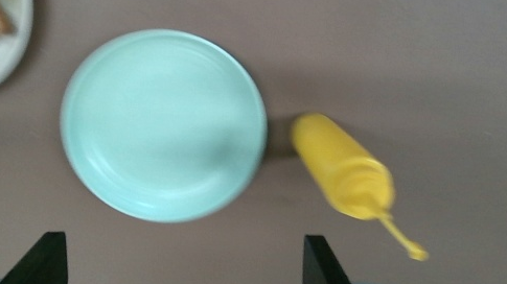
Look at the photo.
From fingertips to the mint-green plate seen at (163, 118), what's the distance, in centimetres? 26.1
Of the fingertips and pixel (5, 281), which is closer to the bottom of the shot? pixel (5, 281)
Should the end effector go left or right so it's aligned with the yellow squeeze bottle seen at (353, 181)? right
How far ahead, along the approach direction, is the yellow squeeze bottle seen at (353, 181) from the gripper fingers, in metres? 0.121
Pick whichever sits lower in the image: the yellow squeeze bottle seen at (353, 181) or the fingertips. the fingertips
